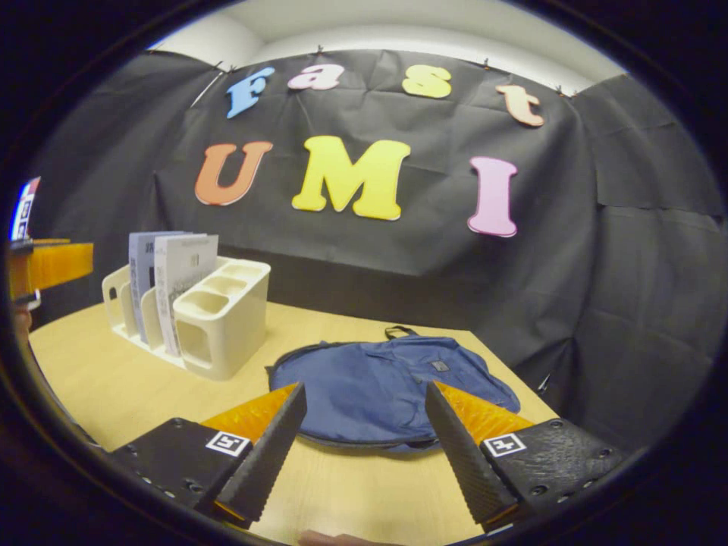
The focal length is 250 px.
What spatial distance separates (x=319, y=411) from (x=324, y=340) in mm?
330

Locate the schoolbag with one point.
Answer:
[391, 391]

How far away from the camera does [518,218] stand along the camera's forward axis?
72.1 centimetres

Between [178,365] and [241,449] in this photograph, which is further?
[178,365]

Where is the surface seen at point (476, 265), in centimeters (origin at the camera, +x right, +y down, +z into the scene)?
(36.9, -3.7, 76.1)

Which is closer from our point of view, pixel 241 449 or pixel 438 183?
pixel 241 449

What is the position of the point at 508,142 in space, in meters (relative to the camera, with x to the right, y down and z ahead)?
(0.538, -0.578, 0.709)

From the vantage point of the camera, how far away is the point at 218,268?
523 millimetres

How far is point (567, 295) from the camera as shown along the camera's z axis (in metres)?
0.71

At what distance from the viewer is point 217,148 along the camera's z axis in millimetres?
762

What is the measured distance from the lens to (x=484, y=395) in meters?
0.35

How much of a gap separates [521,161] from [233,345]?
3.512 feet

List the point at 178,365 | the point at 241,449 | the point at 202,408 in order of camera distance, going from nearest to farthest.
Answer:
the point at 241,449
the point at 202,408
the point at 178,365

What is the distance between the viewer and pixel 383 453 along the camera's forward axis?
253 millimetres

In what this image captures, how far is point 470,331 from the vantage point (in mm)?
803

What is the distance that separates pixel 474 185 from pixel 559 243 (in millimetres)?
398

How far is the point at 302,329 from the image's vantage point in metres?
0.65

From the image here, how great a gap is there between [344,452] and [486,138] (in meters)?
1.09
